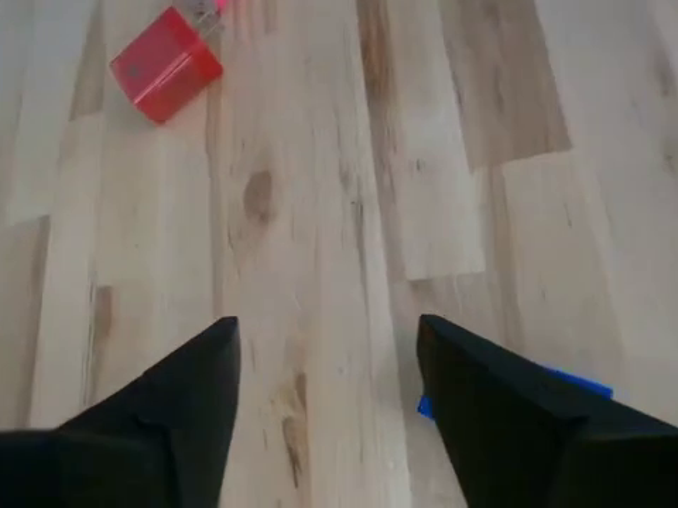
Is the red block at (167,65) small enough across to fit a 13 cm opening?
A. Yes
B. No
A.
